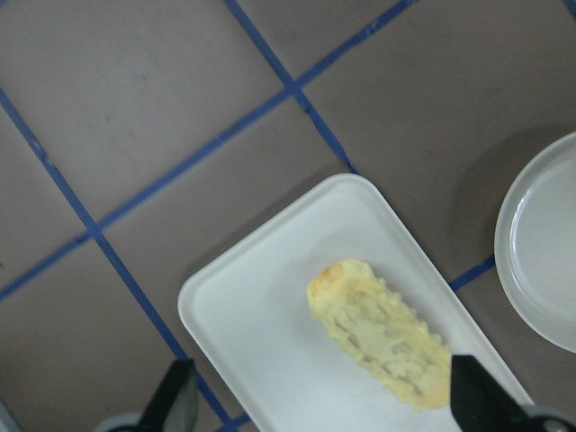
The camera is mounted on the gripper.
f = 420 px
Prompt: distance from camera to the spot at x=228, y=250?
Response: About 393 mm.

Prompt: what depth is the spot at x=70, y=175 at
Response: About 408 mm.

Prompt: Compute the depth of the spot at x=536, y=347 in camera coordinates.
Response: About 377 mm.

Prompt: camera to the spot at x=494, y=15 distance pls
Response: About 366 mm.

